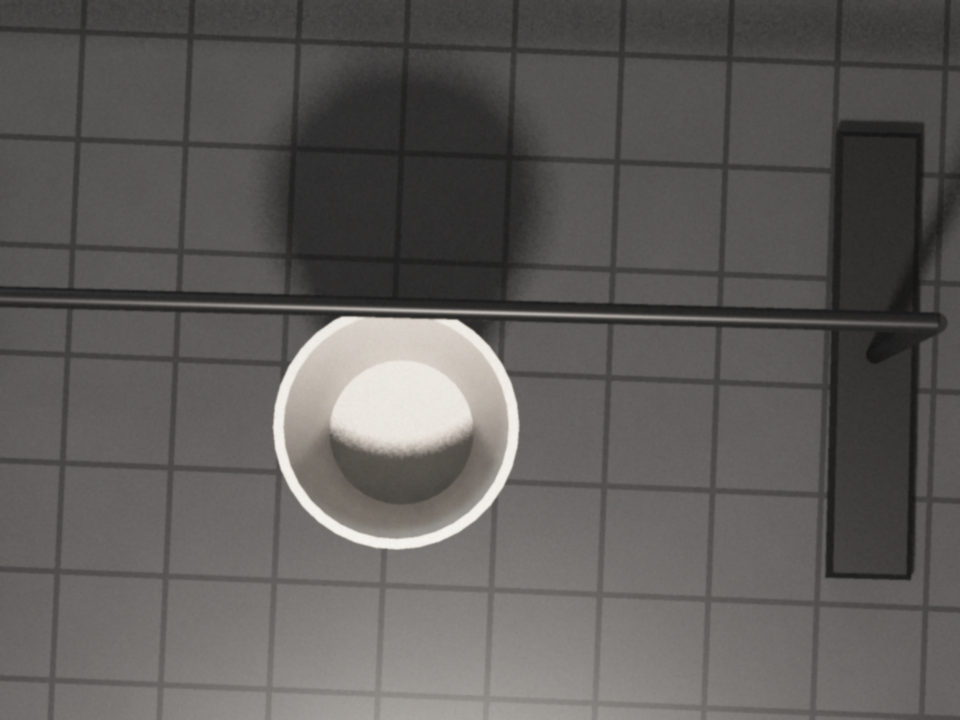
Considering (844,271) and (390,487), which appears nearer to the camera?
(390,487)

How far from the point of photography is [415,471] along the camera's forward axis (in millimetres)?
1293

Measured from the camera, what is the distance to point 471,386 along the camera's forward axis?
50.08 inches

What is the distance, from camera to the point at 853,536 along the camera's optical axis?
139.1 centimetres

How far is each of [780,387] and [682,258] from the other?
5.8 centimetres

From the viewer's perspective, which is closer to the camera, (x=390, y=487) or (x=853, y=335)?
(x=390, y=487)

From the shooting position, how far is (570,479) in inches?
55.27

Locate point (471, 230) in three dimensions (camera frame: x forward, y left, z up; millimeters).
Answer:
(1408, 3, 47)

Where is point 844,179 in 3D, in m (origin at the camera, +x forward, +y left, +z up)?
(1.397, -0.130, 0.065)

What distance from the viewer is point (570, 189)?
4.623ft

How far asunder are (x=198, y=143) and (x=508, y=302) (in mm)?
248

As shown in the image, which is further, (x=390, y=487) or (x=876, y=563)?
(x=876, y=563)

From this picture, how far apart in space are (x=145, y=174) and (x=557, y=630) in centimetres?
22.2

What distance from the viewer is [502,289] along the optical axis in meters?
1.407

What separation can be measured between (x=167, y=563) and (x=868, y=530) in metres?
0.251

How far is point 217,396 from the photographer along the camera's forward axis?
4.613 ft

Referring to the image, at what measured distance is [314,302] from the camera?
1.195m

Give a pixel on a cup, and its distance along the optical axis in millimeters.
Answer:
(396,429), 1293 millimeters
